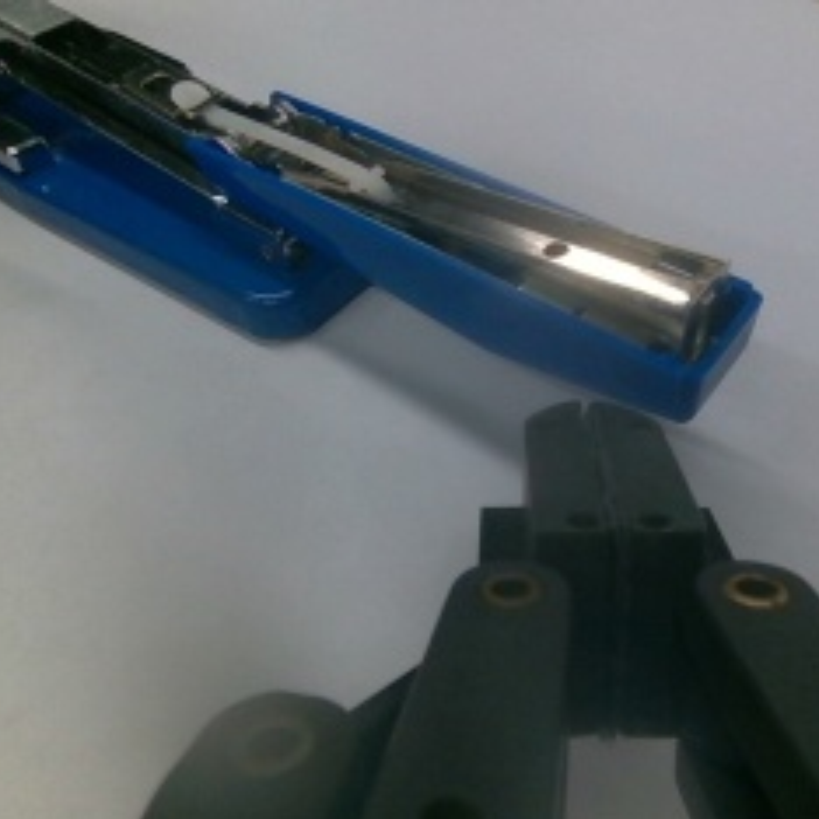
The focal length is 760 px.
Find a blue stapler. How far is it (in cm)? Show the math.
Pixel: (257, 201)
Opposite edges: (287, 337), (367, 128)
Apparent size = √((367 − 287)² + (337 − 128)²) = 224 px
Actual size ≈ 4.5 cm
Distance = focal length × actual size / apparent size = 760 × 4.5 / 224 = 15.3 cm
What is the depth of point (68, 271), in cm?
17.5
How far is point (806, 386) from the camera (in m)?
0.15
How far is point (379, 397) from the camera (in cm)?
15.1
